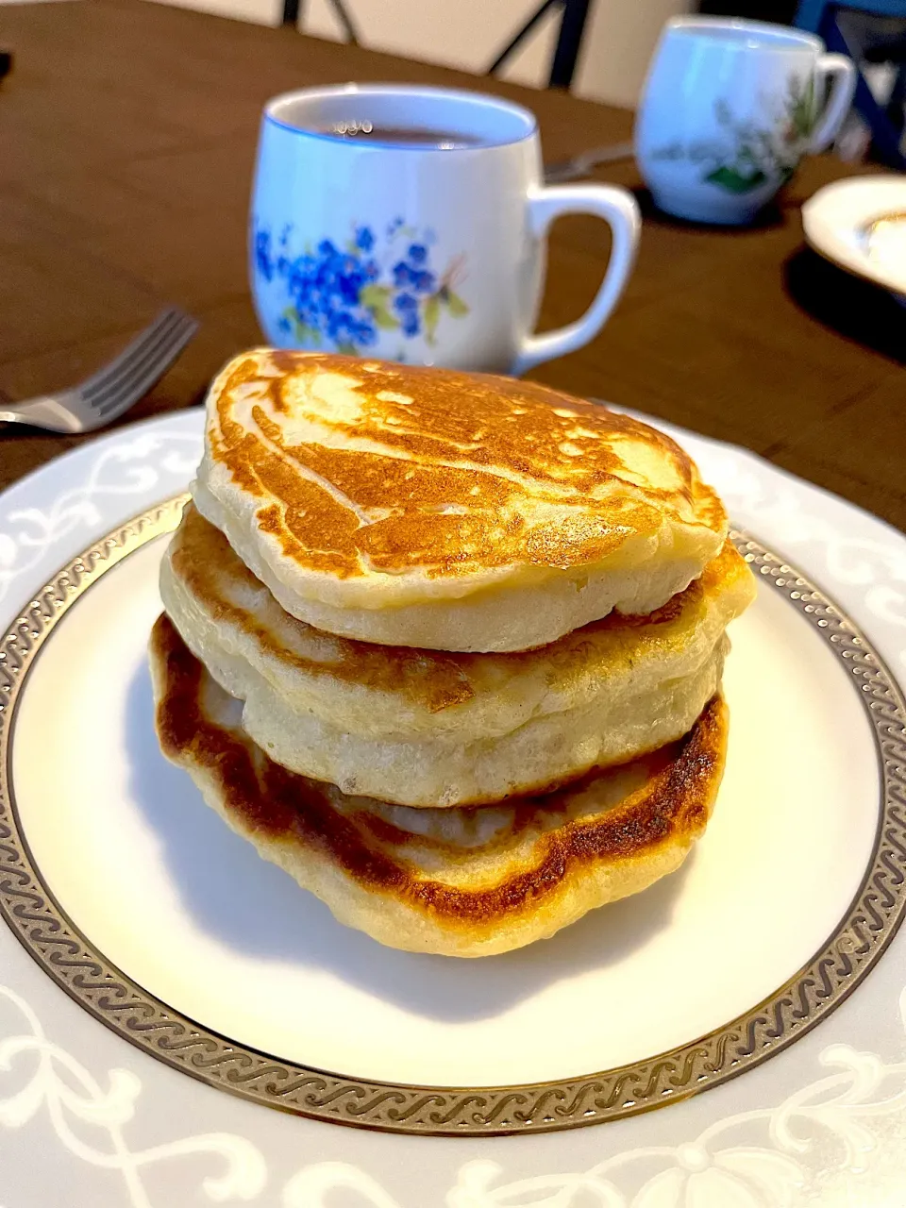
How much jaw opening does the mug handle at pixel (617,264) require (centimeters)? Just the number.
2.9
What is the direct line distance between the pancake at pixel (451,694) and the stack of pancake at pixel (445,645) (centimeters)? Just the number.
0.9
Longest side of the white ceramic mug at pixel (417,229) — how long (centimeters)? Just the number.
10.5
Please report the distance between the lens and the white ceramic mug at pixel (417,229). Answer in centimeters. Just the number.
37.8
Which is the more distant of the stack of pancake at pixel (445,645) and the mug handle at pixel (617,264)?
mug handle
